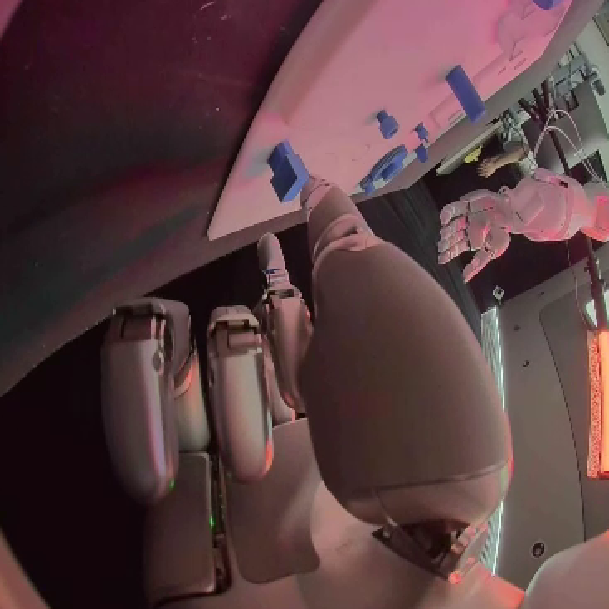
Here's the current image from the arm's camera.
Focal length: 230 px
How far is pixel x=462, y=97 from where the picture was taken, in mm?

115

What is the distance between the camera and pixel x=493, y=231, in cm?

31.1

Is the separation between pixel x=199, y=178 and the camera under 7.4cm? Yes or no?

No

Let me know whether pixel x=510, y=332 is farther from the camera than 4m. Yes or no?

No

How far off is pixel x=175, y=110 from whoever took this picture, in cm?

7.5

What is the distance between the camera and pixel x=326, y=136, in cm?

14.2

